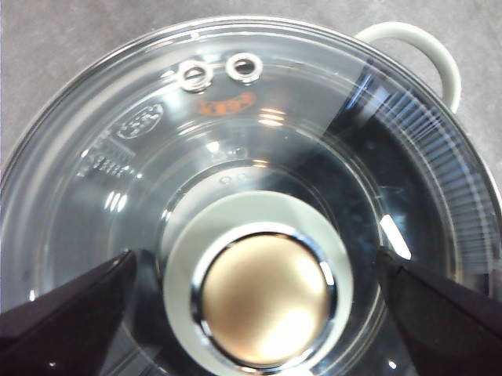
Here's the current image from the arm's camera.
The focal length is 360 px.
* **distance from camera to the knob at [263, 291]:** 4.2 in.
